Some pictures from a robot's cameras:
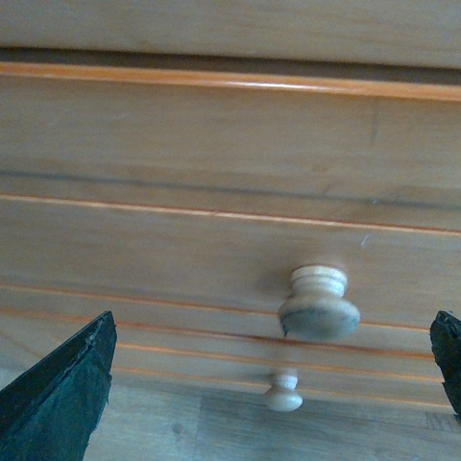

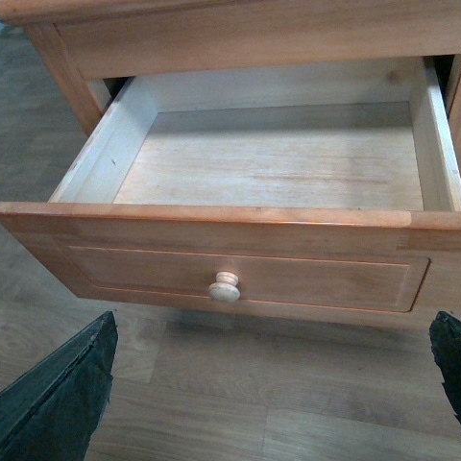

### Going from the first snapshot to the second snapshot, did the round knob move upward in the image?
yes

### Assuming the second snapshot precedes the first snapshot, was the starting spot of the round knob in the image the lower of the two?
no

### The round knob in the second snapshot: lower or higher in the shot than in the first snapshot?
higher

